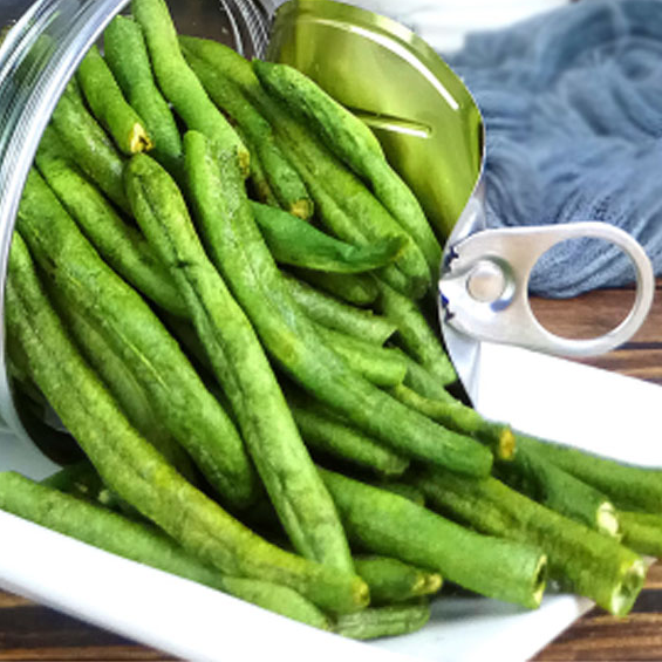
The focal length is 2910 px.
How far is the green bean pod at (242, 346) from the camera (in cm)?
45.7
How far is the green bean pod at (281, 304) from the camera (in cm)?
46.2
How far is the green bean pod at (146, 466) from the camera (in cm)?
45.7
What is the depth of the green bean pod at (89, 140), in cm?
48.7
